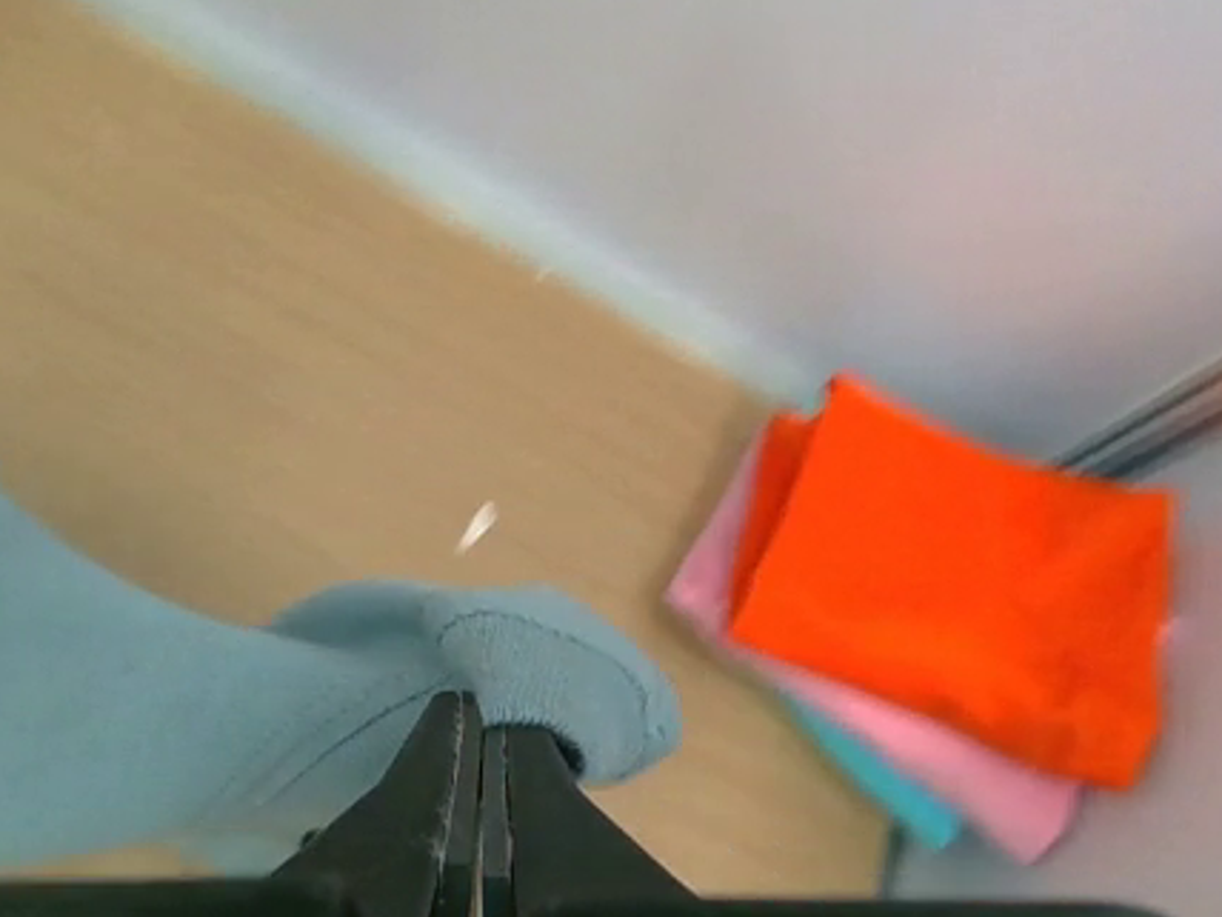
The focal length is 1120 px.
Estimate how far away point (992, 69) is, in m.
0.540
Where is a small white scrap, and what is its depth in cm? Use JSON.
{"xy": [483, 521], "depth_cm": 64.1}
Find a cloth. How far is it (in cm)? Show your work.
Pixel: (952, 578)
Endpoints: (779, 514), (1158, 651)
Apparent size = sqrt((1158 - 779)**2 + (651 - 514)**2) = 403 px
True size ~ 21.4 cm
Distance = focal length * true size / apparent size = 1120 * 21.4 / 403 = 59.5 cm
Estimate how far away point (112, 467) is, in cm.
58.2
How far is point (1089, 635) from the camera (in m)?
0.584
